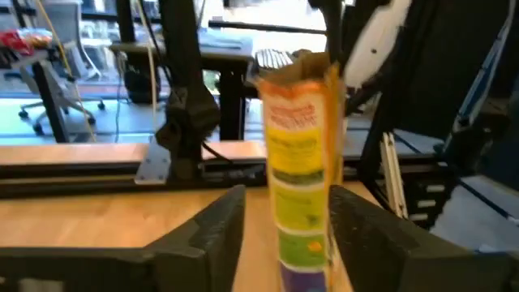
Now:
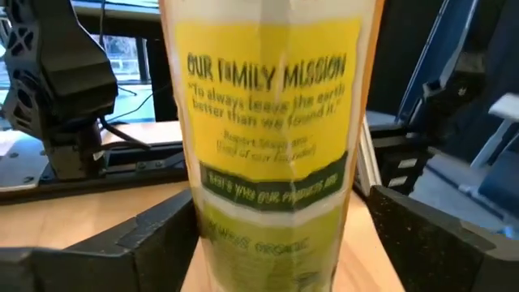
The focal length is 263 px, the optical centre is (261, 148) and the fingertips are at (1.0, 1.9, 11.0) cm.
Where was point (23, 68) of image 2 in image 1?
[176, 112]
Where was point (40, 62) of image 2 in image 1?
[186, 109]
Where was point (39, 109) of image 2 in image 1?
[179, 136]
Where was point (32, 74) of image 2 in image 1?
[181, 116]
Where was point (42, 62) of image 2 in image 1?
[187, 109]
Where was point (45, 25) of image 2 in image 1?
[190, 88]
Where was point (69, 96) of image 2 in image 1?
[197, 129]
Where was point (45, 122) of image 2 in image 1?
[180, 143]
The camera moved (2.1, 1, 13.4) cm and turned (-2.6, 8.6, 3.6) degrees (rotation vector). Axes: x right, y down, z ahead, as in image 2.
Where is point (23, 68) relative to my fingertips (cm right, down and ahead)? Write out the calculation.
In image 1: (176, 112)
Lens distortion: small
With the camera's turn undone = (176, 112) rotated by (2.6, -8.6, -3.6) degrees = (126, 104)
Shift in x = 126 - 23 = 103 px
Pixels from centre = 126 - 261 = -135 px
Depth = (focal length × move right - pixels from centre × move ahead) / shift = (263 × 2.1 - (-135) × 13.4) / 103 = (552.3 - (-1809)) / 103 = 2361.3 / 103 = 22.9 cm
Right of the camera ≈ -21.1 cm
Down from the camera ≈ -7.1 cm
From the fingertips = (right, down, depth) - fingertips = (-21.1, -7.1, 22.9) - (1.0, 1.9, 11.0) = (-22.1, -9.0, 11.9) cm
Is that point where the fingertips would close? no
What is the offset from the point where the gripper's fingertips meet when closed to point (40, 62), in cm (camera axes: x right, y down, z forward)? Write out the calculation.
In image 1: (186, 109)
Lens distortion: small
With the camera's turn undone = (186, 109) rotated by (2.6, -8.6, -3.6) degrees = (137, 100)
Shift in x = 137 - 40 = 97 px
Pixels from centre = 137 - 261 = -124 px
Depth = (focal length × move right - pixels from centre × move ahead) / shift = (263 × 2.1 - (-124) × 13.4) / 97 = (552.3 - (-1661.6)) / 97 = 2213.9 / 97 = 22.8 cm
Right of the camera ≈ -19.5 cm
Down from the camera ≈ -7.5 cm
From the fingertips = (right, down, depth) - fingertips = (-19.5, -7.5, 22.8) - (1.0, 1.9, 11.0) = (-20.5, -9.4, 11.8) cm
Is that point where the fingertips would close? no
